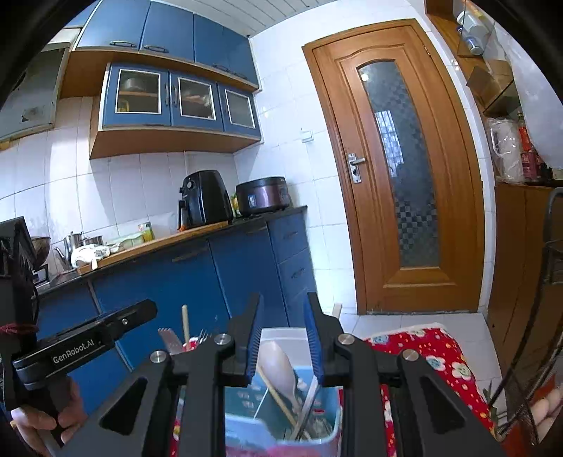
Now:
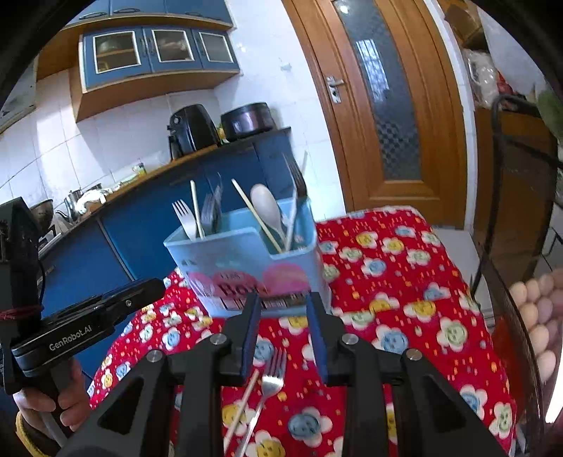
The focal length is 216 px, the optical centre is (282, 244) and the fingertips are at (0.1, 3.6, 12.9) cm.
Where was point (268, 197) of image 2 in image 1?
[281, 357]
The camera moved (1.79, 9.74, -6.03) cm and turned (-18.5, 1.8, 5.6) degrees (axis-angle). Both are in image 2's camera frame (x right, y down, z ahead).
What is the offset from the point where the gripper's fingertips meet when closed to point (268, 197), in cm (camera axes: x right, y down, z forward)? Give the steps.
Same point in image 1: (281, 357)
Lens distortion: too large to triangulate
Depth ~ 24.9 cm
Right of the camera = (x - centre x) * depth / focal length = (268 - 282) * 24.9 / 216 = -1.6 cm
Down from the camera = (y - centre y) * depth / focal length = (197 - 244) * 24.9 / 216 = -5.4 cm
From the fingertips = (right, down, depth) - fingertips = (-1.6, -5.4, 24.9) - (0.1, 3.6, 12.9) = (-1.7, -9.0, 12.0) cm
Between the fingers? no
